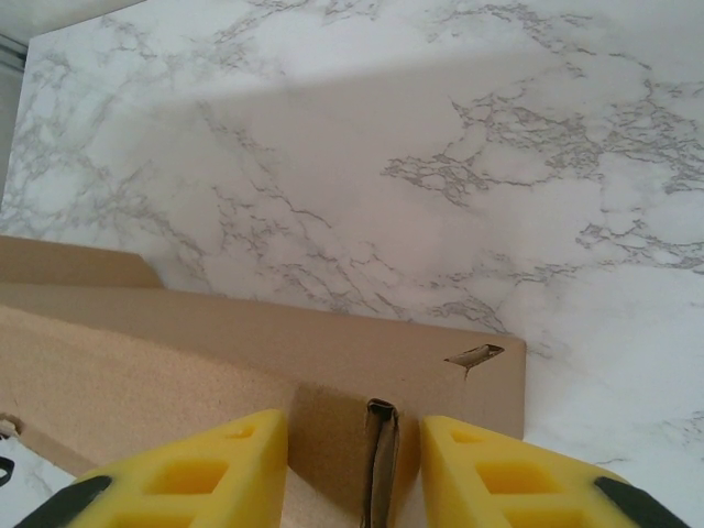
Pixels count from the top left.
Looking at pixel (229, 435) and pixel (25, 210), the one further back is pixel (25, 210).
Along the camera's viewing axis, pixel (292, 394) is 9.6 centimeters out.
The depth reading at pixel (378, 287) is 26.3 centimeters.
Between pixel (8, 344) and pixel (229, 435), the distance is 15.3 centimeters.
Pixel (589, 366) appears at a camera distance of 20.2 centimeters.
